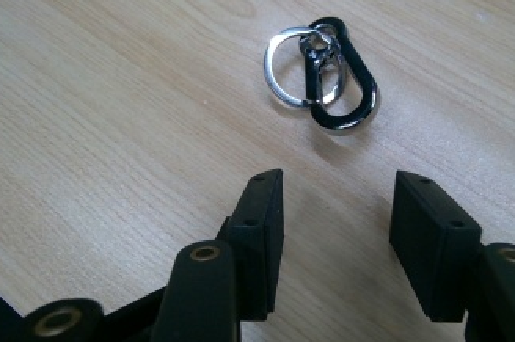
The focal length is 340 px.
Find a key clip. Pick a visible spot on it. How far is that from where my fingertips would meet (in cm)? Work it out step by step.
Where the fingertips would meet: at (337, 212), depth ≈ 11.2 cm
Key clip: at (328, 50), depth ≈ 11.9 cm
Forward = object depth − fingertip depth = 11.9 − 11.2 = 0.7 cm
Right of the fingertips ≈ -0.2 cm
Down from the fingertips ≈ -5.6 cm
Straight-line distance = √(forward² + right² + down²) = √(0.7² + (-0.2)² + (-5.6)²) = 5.6 cm
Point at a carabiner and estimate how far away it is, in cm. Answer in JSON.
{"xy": [330, 25], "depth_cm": 12.1}
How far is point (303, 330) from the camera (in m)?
0.10
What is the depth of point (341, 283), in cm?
10.7
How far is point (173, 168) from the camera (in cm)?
12.0
